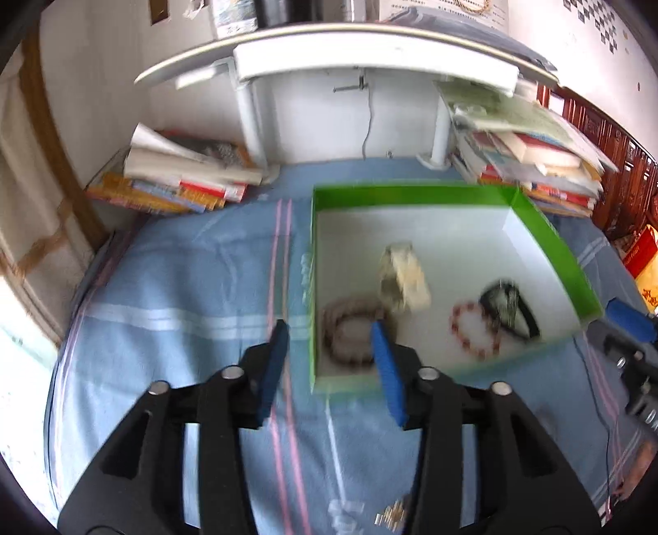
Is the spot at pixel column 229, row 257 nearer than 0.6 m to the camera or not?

Yep.

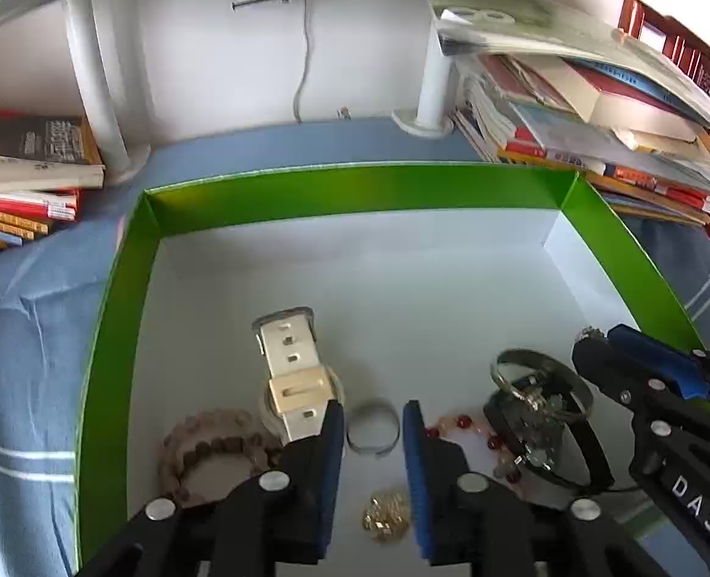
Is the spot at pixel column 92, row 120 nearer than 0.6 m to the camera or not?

Yep.

